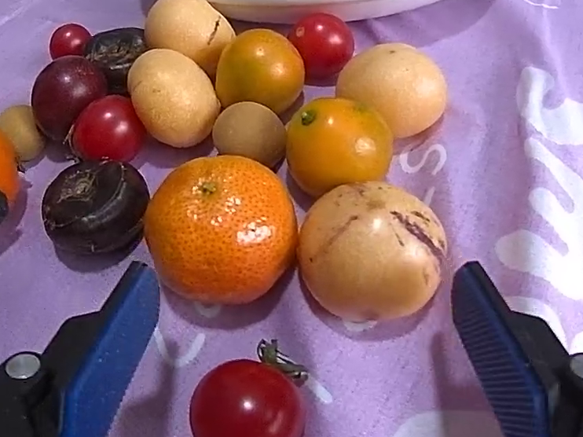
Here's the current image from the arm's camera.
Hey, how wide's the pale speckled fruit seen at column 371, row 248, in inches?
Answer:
1.8 in, roughly.
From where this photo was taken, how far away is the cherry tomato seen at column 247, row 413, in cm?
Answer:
It's roughly 10.5 cm from the lens.
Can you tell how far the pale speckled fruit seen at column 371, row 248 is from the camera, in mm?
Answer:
130 mm, roughly.
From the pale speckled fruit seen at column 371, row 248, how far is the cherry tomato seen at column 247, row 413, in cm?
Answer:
Roughly 5.6 cm.
